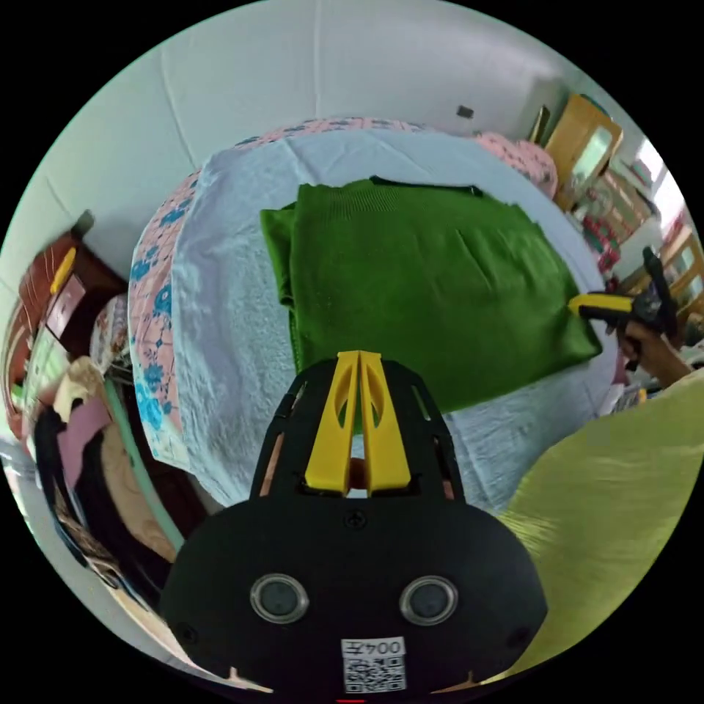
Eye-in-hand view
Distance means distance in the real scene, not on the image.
Input: I'd like to know the distance between the spot at pixel (177, 276) and the spot at pixel (459, 404).
Output: 47.5 cm or so.
Input: I'd like to know the distance between the spot at pixel (514, 327) and the spot at pixel (233, 495).
Output: 45.9 cm or so.
Input: I'd like to know the distance between the spot at pixel (344, 291) and the spot at pixel (171, 389).
Output: 29.5 cm or so.
Input: Identify the one closer to the camera: the spot at pixel (514, 327) or the spot at pixel (522, 229).
Output: The closer one is the spot at pixel (514, 327).
Input: Are the camera and the spot at pixel (459, 404) less than 50 cm apart? Return a boolean.
Output: True
Input: Tell me if the spot at pixel (177, 276) is beyond 20 cm from the camera. Return a boolean.
Output: True
Input: What is the depth value of the spot at pixel (233, 495)?
Output: Looks like 19.5 cm.
Input: Along the viewing direction, how far away is the spot at pixel (344, 291)?
Output: The spot at pixel (344, 291) sits about 25.9 cm away.
